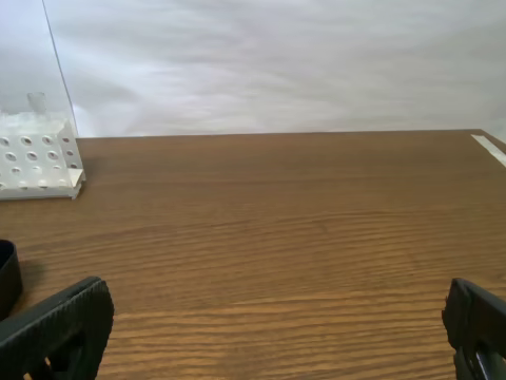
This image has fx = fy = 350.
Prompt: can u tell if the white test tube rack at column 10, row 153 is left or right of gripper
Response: Left

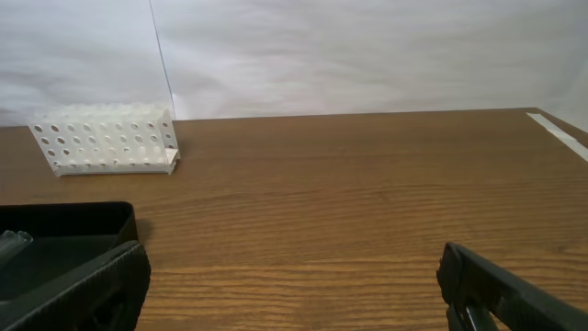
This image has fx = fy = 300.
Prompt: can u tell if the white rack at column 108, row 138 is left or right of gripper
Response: Left

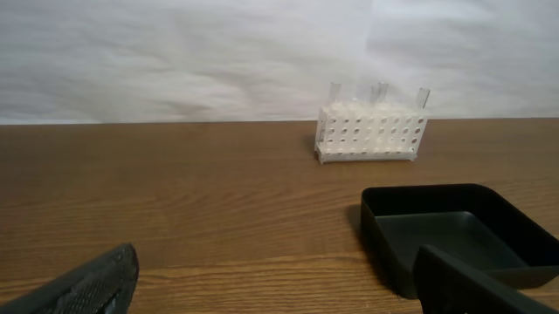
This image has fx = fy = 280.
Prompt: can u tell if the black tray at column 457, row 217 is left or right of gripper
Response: Right

